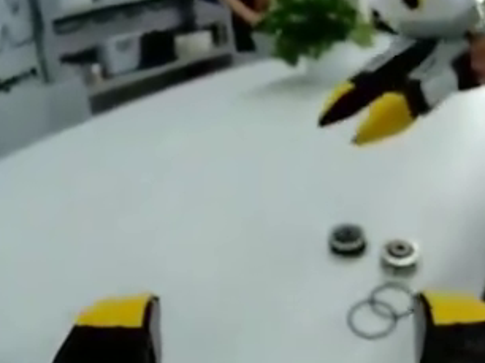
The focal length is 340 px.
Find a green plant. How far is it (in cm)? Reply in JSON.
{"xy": [308, 21], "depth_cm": 91.3}
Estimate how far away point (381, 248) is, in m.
0.355
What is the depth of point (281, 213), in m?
0.446
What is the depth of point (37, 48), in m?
2.030
